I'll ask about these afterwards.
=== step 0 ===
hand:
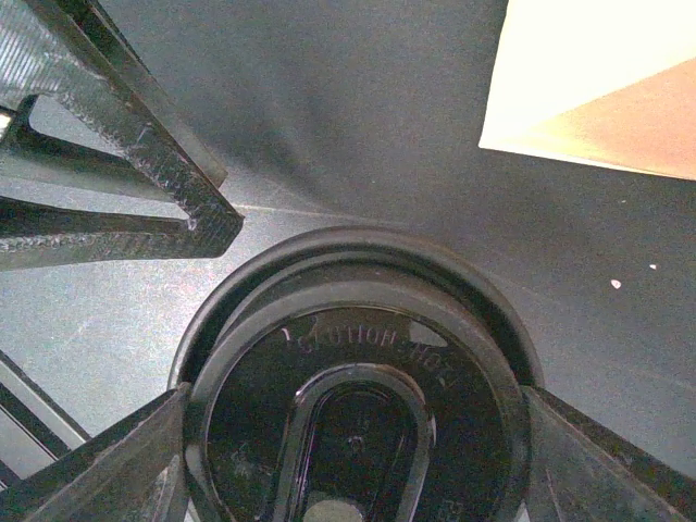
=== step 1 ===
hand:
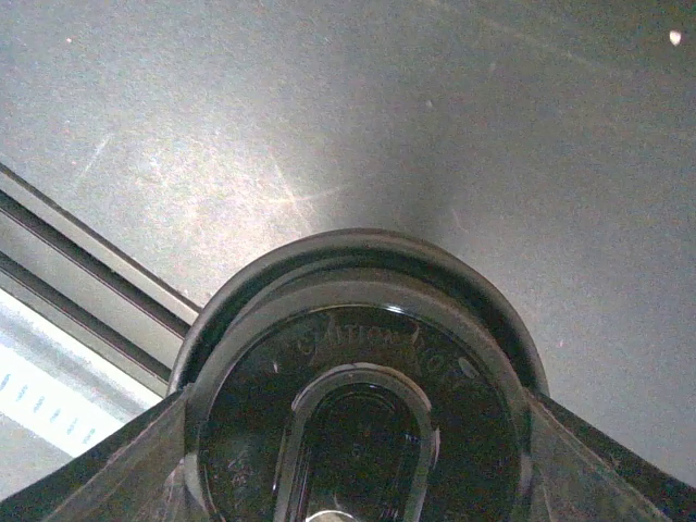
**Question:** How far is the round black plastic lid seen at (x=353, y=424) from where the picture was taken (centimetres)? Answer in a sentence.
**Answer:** The round black plastic lid seen at (x=353, y=424) appears at a camera distance of 8.2cm.

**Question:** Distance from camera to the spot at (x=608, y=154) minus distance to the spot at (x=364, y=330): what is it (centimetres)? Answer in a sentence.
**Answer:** The depth of the spot at (x=608, y=154) exceeds that of the spot at (x=364, y=330) by 10.2cm.

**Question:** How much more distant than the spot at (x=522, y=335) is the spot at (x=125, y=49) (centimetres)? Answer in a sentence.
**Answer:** From the camera, the spot at (x=125, y=49) is more distant than the spot at (x=522, y=335) by 9.1cm.

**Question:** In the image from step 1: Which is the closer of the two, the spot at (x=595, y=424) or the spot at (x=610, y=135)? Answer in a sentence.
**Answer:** Depth-wise, of the spot at (x=595, y=424) and the spot at (x=610, y=135), the nearer is the spot at (x=610, y=135).

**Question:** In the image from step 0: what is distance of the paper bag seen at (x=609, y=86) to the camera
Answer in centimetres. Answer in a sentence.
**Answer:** The range from the camera to the paper bag seen at (x=609, y=86) is 8.2cm.

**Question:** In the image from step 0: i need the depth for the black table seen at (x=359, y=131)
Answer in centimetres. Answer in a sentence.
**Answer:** The range from the camera to the black table seen at (x=359, y=131) is 19.2cm.

